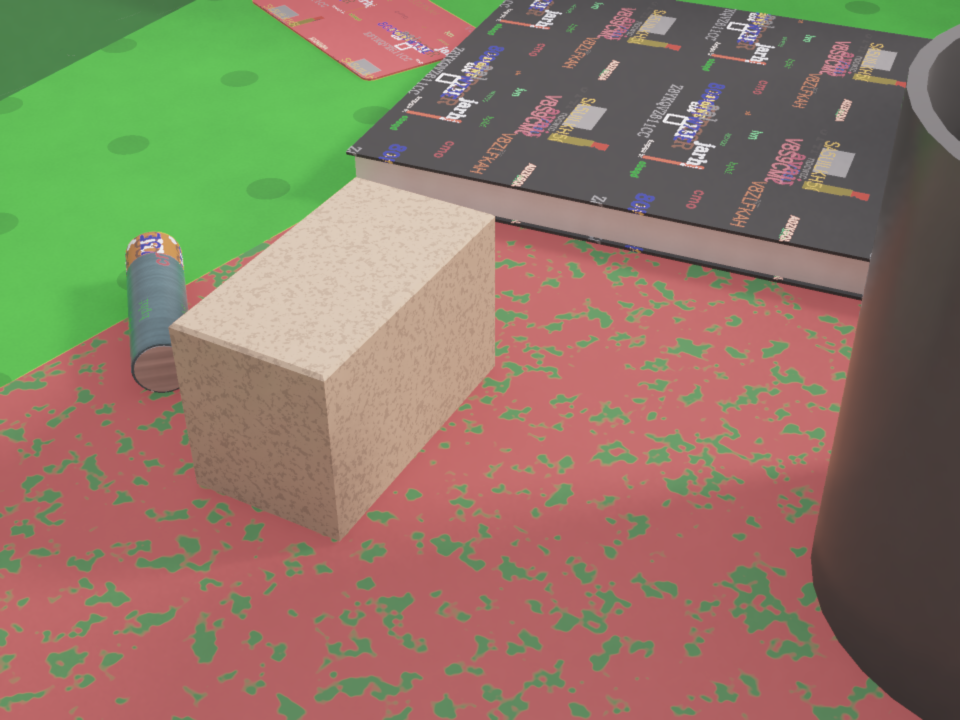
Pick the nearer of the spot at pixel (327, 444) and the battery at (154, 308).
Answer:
the spot at pixel (327, 444)
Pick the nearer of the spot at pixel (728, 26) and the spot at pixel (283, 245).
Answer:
the spot at pixel (283, 245)
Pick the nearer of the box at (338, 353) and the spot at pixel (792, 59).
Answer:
the box at (338, 353)
